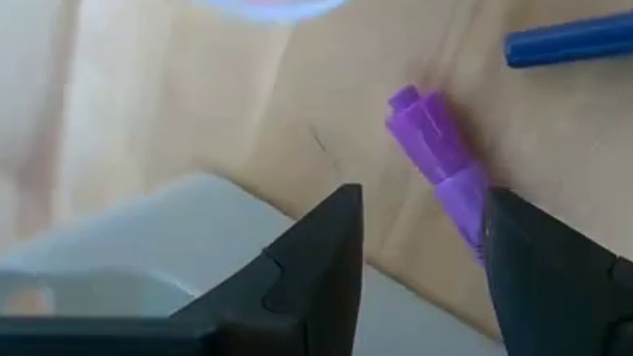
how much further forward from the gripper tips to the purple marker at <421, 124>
Around 5.1 cm
